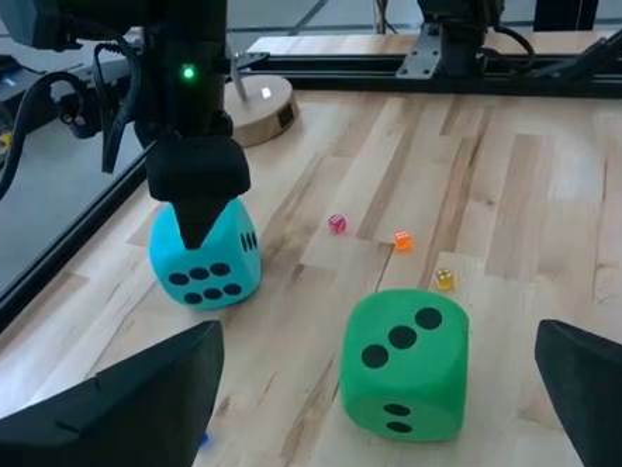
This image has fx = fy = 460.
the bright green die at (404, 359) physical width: 0.07m
